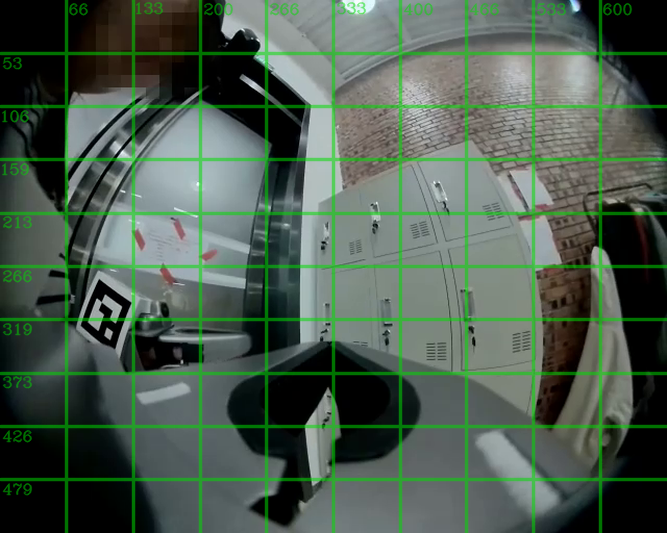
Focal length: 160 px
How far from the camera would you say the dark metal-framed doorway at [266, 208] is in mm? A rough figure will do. 912mm.
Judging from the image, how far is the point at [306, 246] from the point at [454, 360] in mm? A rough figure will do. 831mm.
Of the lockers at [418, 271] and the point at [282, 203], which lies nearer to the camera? The lockers at [418, 271].
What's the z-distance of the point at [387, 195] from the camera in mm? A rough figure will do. 687mm.
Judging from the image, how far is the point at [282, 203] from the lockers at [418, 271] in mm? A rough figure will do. 798mm.
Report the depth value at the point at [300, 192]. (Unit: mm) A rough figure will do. 878mm.
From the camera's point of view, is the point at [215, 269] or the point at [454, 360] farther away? The point at [215, 269].
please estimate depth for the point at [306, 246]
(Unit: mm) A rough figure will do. 861mm.
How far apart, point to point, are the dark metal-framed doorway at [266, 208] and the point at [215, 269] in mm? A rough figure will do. 486mm.
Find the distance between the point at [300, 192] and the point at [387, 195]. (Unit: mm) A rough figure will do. 500mm.
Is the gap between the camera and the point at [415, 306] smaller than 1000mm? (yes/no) Yes.
